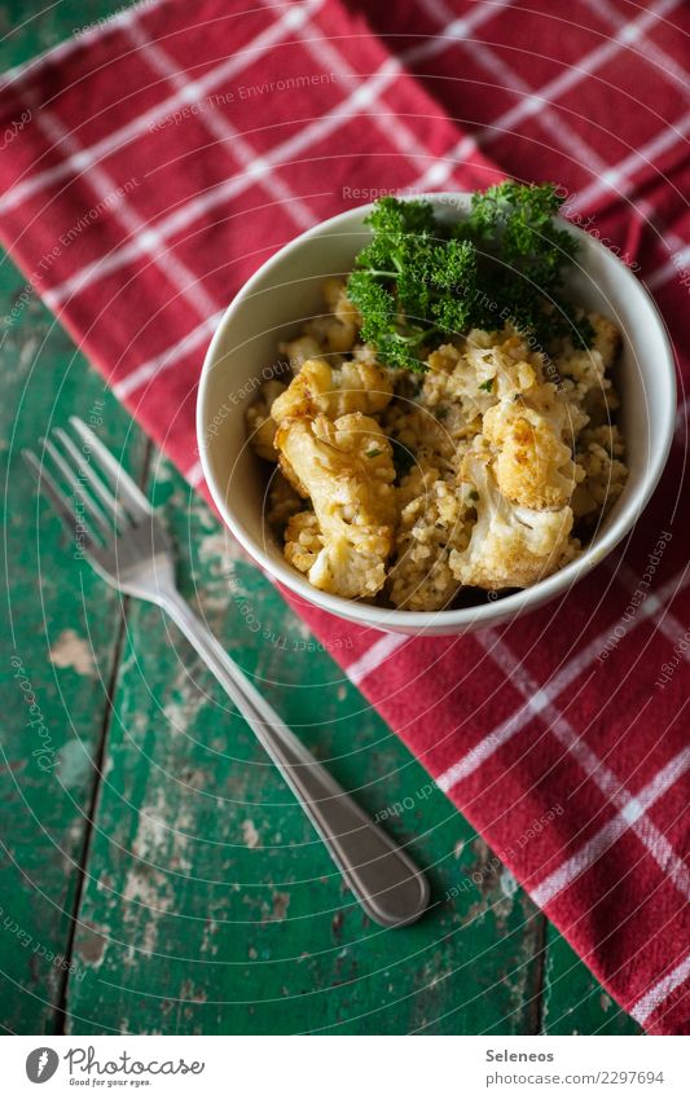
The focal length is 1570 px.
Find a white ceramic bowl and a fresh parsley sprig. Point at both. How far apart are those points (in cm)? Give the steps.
White ceramic bowl: at (302, 299), depth ≈ 48.2 cm
Fresh parsley sprig: at (464, 272), depth ≈ 44.2 cm
Difference in the image plane ≈ 4.7 cm
Depth difference = 48.2 - 44.2 = 4.0 cm
Distance = √(difference in the image plane² + depth difference²) = √(4.7² + 4.0²) = 6.2 cm
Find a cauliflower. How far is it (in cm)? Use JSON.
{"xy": [341, 500], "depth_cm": 43.0}
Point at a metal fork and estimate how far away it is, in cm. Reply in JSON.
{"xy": [150, 576], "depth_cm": 54.7}
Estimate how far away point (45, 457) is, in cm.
57.0
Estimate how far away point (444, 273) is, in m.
0.442
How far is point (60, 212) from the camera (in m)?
0.556
